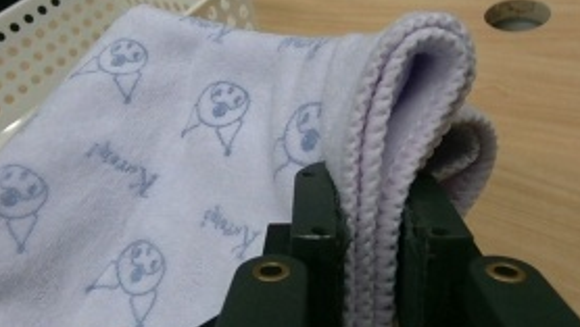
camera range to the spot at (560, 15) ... 34cm
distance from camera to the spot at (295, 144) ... 13cm
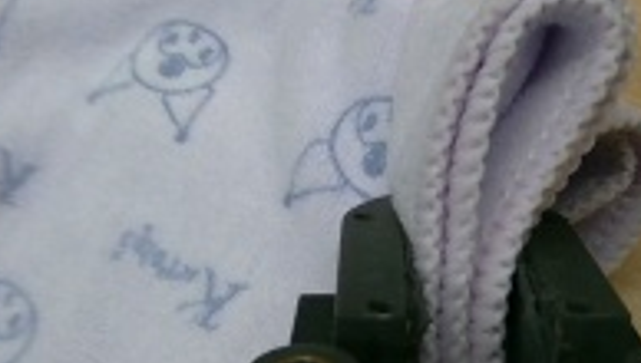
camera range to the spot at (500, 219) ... 8cm
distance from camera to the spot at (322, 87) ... 12cm
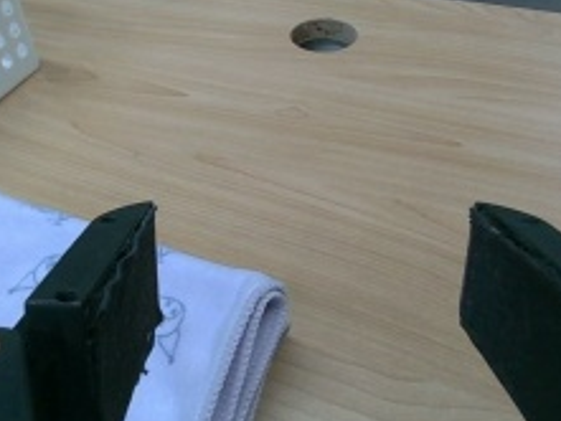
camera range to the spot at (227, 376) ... 19cm
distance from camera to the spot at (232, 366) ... 19cm
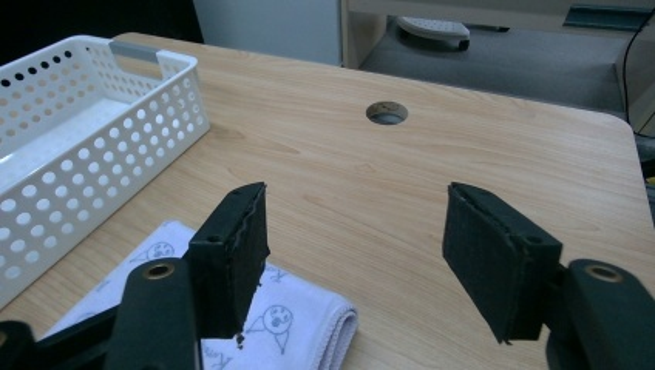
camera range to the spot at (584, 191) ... 29cm
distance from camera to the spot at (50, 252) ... 27cm
